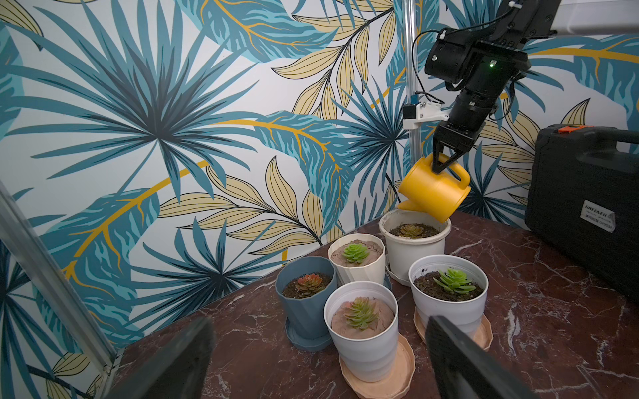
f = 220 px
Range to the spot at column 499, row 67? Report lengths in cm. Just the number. 34
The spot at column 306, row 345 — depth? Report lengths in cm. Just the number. 47
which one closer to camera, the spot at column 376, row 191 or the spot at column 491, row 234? spot at column 491, row 234
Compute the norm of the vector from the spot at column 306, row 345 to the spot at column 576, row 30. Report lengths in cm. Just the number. 63
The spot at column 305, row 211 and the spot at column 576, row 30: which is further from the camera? spot at column 305, row 211
